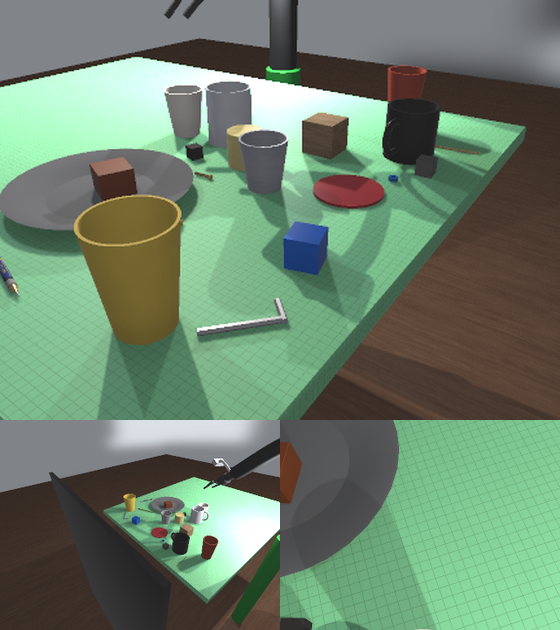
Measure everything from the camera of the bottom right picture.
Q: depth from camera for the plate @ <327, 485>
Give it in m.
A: 0.411 meters.
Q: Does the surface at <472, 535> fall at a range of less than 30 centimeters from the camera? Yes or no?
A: No.
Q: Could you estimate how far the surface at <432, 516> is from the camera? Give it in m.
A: 0.392 meters.
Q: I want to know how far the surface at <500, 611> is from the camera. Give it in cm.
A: 34.9 centimeters.
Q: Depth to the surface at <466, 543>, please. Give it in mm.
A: 377 millimeters.
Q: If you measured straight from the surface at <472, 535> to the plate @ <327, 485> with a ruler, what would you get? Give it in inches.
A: 6.1 inches.
